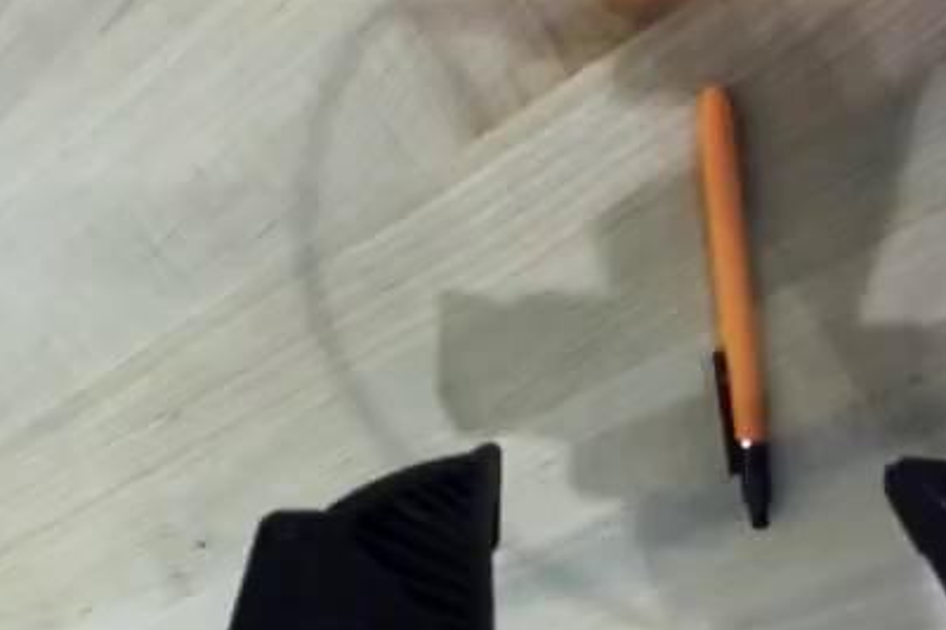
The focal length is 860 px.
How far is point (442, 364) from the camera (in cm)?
30.3
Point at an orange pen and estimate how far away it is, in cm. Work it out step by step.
Pixel: (725, 277)
Edges: (711, 88), (754, 528)
Apparent size = sqrt((754 - 711)^2 + (528 - 88)^2) = 442 px
Real size ≈ 14.4 cm
Distance from the camera = focal length * real size / apparent size = 860 * 14.4 / 442 = 28.0 cm
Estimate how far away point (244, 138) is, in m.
0.288
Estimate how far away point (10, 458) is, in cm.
34.2
